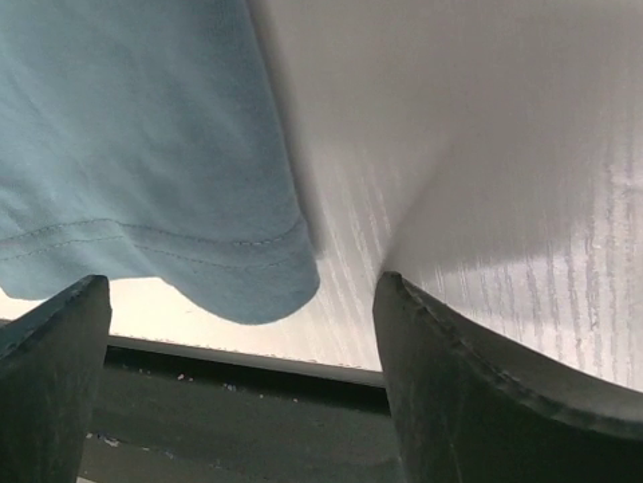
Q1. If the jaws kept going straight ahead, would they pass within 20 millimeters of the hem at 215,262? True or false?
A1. True.

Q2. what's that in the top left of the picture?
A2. a piece of blue-grey fabric

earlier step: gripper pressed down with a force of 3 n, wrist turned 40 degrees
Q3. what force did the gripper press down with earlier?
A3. 3 n

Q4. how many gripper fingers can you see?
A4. two

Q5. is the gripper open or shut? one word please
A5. open

